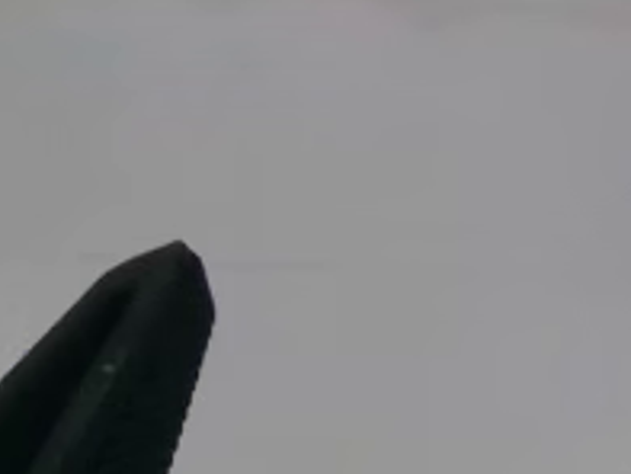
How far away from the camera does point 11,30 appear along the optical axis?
1.503 ft

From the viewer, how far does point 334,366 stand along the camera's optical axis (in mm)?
307

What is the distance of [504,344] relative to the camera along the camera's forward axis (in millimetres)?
310

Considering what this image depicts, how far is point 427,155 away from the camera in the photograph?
0.385 m

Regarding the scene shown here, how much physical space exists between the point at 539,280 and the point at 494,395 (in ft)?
0.171

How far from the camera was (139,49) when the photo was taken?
446 mm

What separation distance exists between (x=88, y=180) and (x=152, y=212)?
2.8 cm

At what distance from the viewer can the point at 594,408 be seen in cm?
28.9

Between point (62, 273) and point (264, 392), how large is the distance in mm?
82

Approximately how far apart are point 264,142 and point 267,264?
0.067 metres

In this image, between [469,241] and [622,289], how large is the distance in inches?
2.13

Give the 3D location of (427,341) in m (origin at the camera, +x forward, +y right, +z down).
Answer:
(0.313, 0.034, 0.031)

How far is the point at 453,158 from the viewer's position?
0.383 meters

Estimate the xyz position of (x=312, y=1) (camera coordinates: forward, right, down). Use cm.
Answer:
(47.6, 0.1, -10.2)

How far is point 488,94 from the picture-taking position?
41.5cm

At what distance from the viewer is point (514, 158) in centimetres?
38.2

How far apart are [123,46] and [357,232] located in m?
0.150

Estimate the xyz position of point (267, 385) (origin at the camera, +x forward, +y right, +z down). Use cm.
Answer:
(30.3, -1.3, 4.3)
